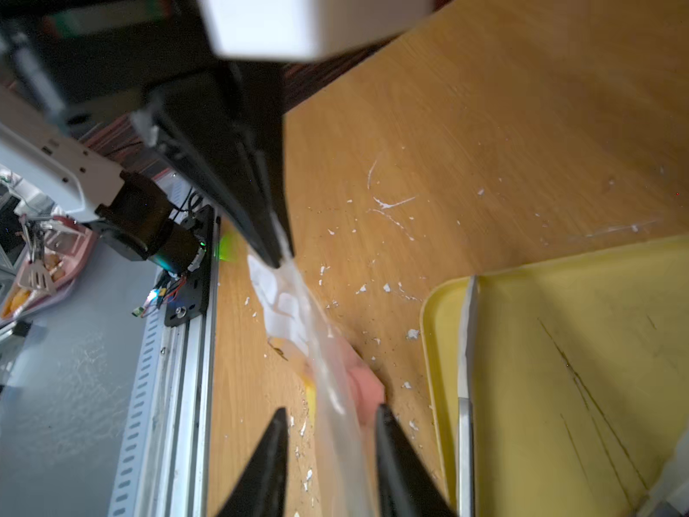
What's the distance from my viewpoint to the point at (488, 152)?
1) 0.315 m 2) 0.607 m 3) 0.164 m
1)
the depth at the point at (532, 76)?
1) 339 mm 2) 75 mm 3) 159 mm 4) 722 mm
1)
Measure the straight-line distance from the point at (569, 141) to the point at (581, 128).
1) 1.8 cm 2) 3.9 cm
1)
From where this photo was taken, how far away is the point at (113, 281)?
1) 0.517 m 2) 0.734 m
1)
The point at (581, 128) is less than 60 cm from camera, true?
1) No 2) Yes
2)
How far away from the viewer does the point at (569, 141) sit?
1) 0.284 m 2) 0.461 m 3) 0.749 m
1)
